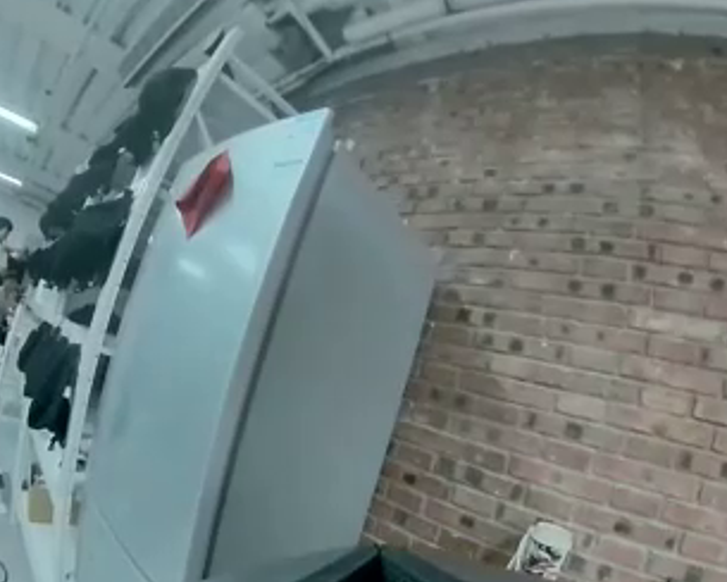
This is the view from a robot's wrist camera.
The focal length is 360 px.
- Given the point at (468, 70) and the point at (82, 156), return the one closer to the camera.
- The point at (468, 70).
- Given the point at (573, 459) and the point at (454, 289), return the one closer to the camera.
- The point at (573, 459).
- Given the point at (547, 101) and the point at (251, 134), return the one closer to the camera.
- The point at (251, 134).
- distance from the point at (82, 156) to the point at (251, 134)? (Unit: cm)
- About 415.2 centimeters.
- What depth does the camera see the point at (499, 103) at? (Unit: cm)
- About 118.1 centimeters.
- Give me the direct distance from the point at (454, 289) to the point at (547, 101). (Unit: cm)
- About 71.4 centimeters.
